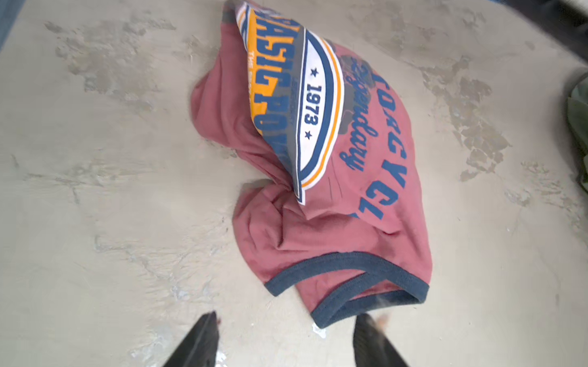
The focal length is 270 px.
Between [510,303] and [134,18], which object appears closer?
[134,18]

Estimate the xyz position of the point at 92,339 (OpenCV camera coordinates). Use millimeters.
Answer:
(-179, 129, 239)

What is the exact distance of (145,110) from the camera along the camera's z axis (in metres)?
0.295

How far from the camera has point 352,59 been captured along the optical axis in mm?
256

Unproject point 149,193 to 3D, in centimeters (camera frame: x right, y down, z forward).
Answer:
(-15.0, 1.0, 27.7)

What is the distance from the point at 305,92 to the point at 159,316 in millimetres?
236

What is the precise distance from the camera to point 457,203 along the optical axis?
1.225 ft

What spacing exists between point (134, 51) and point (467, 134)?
1.503 ft

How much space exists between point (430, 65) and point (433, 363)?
1.239 feet

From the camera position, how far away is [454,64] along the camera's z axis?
0.434 meters

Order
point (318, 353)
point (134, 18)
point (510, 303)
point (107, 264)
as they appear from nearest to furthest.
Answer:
point (107, 264) < point (318, 353) < point (134, 18) < point (510, 303)

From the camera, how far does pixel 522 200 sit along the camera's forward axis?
1.324 feet

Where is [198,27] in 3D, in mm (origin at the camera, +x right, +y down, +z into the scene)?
(-121, -186, 335)

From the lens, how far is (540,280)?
378 millimetres

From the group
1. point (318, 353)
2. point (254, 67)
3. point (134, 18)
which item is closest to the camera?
point (254, 67)

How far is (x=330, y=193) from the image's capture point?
0.767 feet

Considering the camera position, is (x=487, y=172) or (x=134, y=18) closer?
(x=134, y=18)

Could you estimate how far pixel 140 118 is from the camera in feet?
0.956

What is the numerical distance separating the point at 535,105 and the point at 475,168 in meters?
0.187

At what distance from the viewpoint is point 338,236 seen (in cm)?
26.2

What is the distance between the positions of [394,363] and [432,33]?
0.496 metres

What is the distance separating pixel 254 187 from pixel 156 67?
0.175 metres

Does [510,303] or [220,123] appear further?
[510,303]
